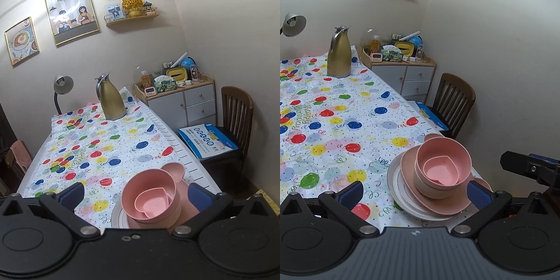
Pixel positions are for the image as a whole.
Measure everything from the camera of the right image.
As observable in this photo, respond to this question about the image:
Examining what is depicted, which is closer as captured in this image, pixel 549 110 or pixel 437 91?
pixel 549 110

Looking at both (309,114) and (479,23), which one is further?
(479,23)

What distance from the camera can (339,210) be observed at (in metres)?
0.070

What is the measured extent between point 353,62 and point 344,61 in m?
0.216

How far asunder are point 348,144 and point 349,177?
0.357 ft

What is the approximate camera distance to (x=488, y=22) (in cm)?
80.9

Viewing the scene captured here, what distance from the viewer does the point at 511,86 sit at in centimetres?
85.3

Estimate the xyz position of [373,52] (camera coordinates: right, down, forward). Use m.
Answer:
(-0.315, -0.607, 0.963)

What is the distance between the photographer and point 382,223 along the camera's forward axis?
0.282 metres

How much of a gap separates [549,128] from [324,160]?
1067 millimetres

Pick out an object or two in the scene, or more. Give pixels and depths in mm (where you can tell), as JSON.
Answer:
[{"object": "white plate", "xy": [395, 189], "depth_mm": 330}, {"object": "pink bowl", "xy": [460, 155], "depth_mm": 332}, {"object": "desk lamp", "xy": [291, 26]}, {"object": "balloon-print cloth", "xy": [309, 120], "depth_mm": 441}, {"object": "gold jug", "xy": [338, 53], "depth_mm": 647}, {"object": "cream bowl", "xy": [427, 189], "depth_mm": 299}]

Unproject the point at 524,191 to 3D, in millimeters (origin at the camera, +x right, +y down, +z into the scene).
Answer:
(737, 354, 923)

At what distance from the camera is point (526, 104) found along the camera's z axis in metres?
0.804

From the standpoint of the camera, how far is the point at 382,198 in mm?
326

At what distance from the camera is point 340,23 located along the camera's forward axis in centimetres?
82.8

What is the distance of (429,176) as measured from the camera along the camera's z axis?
32.8cm

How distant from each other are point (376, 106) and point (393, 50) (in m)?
0.673

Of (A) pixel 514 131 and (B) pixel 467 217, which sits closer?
(B) pixel 467 217
